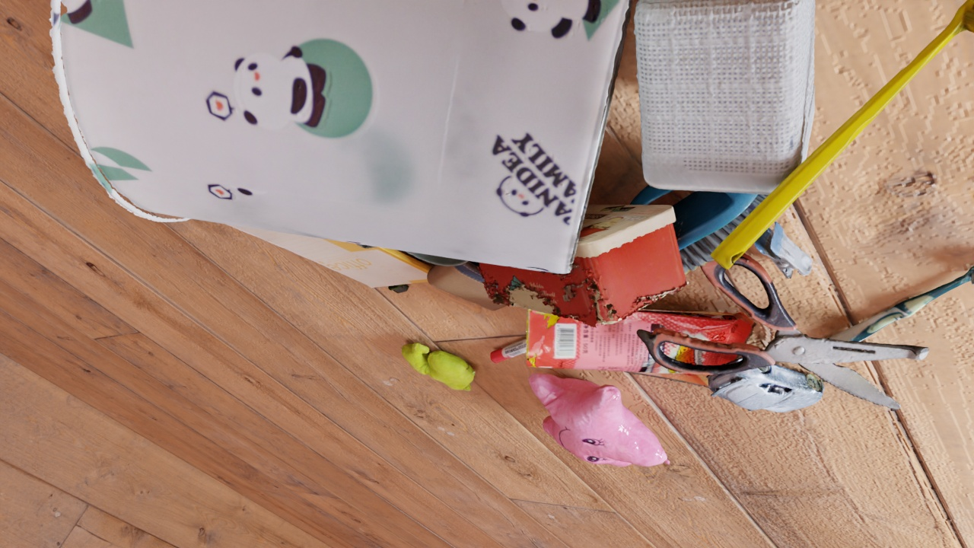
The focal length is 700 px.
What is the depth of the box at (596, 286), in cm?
53.6
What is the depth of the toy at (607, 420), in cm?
83.7
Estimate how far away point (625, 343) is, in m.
0.644
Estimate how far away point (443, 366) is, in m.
0.918
